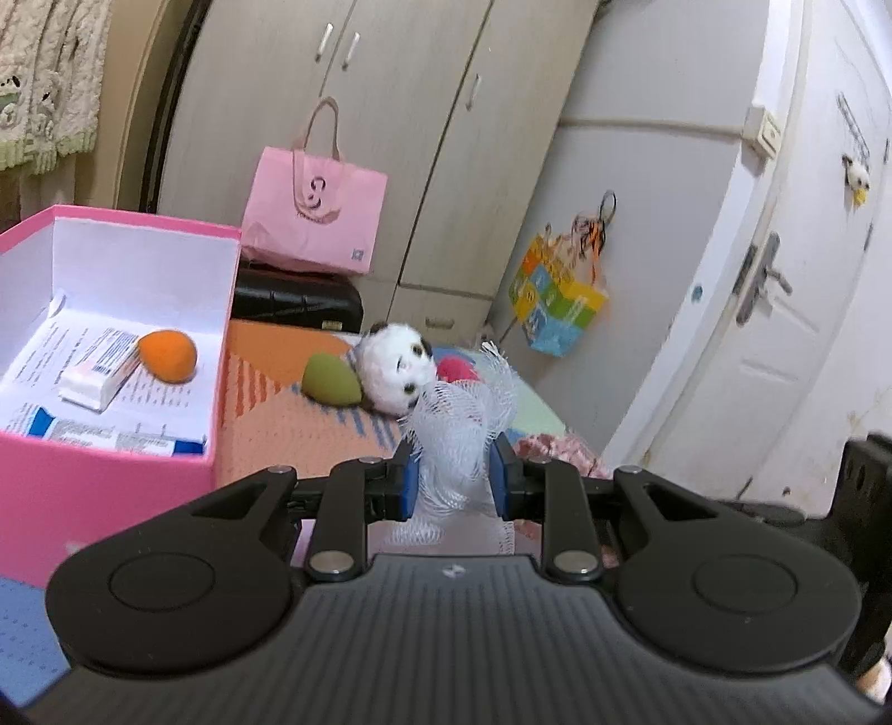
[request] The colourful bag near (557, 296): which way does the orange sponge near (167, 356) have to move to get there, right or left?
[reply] Right
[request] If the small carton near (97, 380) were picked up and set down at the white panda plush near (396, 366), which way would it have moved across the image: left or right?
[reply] Right
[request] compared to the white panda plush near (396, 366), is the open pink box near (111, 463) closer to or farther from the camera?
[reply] Closer
